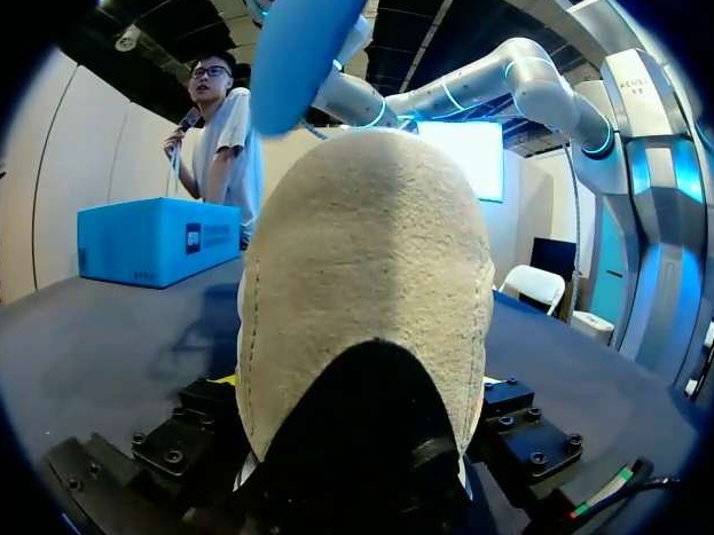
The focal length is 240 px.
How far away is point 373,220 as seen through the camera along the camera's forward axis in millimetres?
65

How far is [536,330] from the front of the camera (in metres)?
0.26

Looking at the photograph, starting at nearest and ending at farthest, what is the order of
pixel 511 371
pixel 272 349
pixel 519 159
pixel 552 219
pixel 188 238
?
pixel 272 349 → pixel 511 371 → pixel 188 238 → pixel 519 159 → pixel 552 219

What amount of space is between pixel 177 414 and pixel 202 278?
38.5 cm

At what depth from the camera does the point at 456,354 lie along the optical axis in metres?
0.06

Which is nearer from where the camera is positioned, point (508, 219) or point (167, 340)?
point (167, 340)

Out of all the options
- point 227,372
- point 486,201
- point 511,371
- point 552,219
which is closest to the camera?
point 227,372

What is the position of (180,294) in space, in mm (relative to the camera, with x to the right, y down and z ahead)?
(-252, 37, 278)

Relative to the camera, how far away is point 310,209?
0.219ft

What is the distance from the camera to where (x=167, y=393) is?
102 mm

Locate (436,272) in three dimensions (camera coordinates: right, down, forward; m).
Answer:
(0.021, 0.001, 0.063)

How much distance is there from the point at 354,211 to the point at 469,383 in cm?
6.0

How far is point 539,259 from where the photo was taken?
2038 mm

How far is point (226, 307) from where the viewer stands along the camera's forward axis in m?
0.27

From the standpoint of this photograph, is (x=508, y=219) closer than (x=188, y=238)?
No

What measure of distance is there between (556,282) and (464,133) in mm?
1322

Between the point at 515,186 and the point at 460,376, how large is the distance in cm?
270.5

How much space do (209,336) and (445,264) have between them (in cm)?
21.5

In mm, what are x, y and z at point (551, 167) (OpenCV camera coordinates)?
(2579, -1359, 2239)

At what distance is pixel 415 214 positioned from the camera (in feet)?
0.21

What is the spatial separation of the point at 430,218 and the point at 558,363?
240mm

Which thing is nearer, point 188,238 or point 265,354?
point 265,354

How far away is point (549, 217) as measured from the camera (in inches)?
86.82
